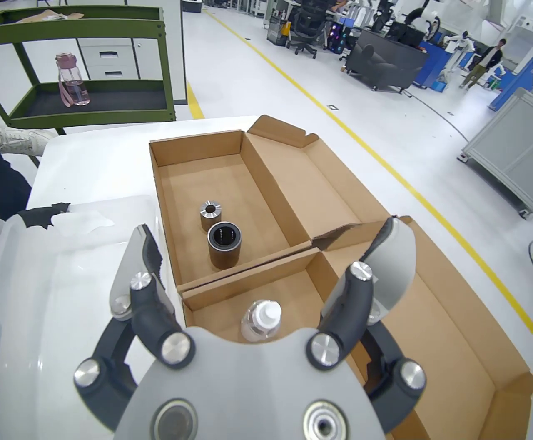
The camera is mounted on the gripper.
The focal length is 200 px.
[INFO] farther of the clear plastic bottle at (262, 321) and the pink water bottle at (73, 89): the pink water bottle
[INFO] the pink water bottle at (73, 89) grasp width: 4 inches
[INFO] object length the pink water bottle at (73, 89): 8 inches
